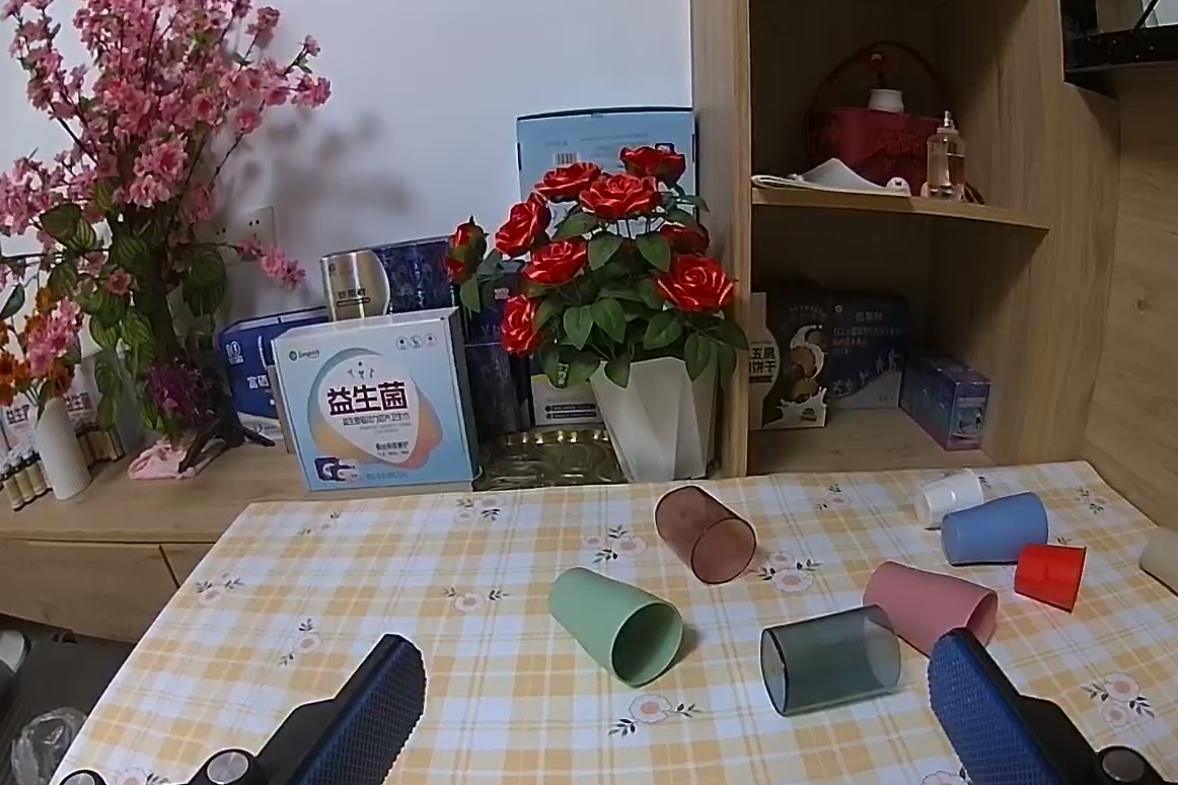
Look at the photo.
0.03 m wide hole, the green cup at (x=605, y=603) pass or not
no
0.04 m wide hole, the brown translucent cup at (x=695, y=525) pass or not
no
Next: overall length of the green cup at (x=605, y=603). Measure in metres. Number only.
0.12
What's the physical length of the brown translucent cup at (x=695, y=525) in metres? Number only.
0.11
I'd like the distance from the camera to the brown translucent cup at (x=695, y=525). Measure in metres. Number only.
0.58
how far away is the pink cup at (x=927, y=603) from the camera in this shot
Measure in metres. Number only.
0.46
